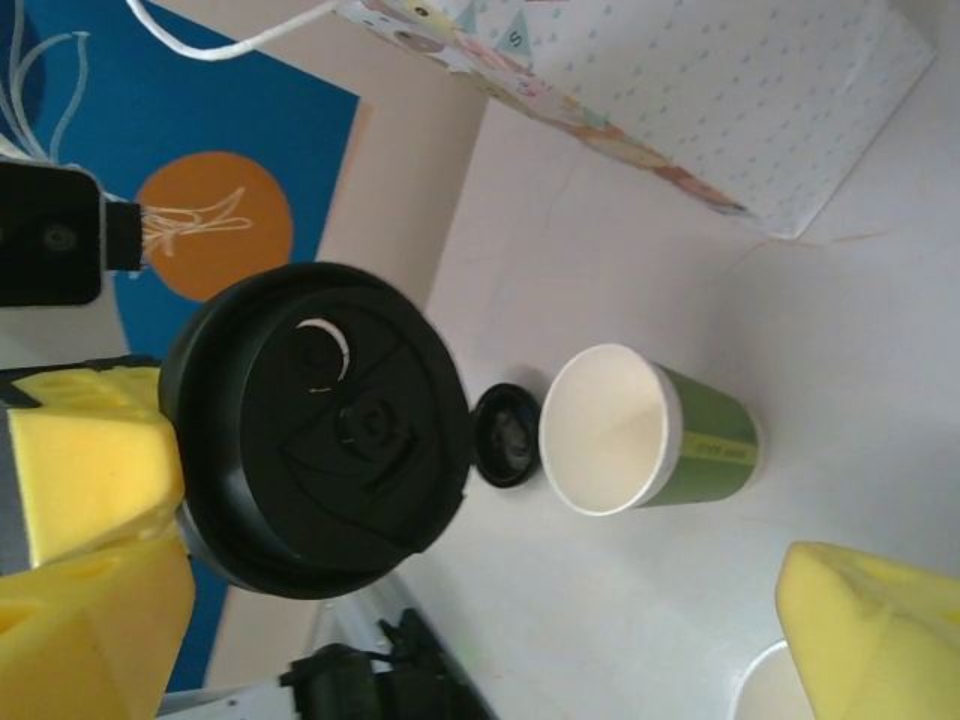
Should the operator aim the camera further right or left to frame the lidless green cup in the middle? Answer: right
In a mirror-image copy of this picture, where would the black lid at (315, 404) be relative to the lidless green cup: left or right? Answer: right
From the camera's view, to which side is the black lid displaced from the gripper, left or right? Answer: left
